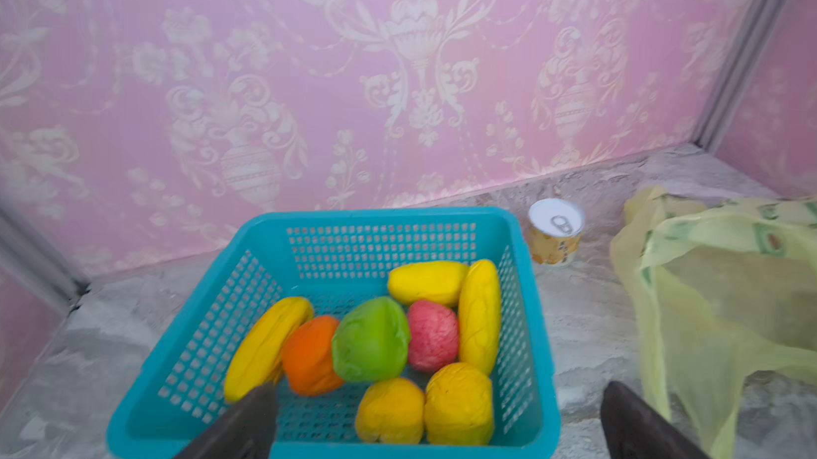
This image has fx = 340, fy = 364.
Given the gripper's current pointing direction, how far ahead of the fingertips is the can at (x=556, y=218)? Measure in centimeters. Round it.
35 cm

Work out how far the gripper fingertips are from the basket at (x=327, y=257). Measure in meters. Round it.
0.40 m

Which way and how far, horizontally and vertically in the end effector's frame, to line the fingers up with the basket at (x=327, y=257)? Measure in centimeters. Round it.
left by 15 cm, then down by 17 cm

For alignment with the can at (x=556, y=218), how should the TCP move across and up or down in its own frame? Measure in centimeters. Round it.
right by 17 cm, then down by 13 cm

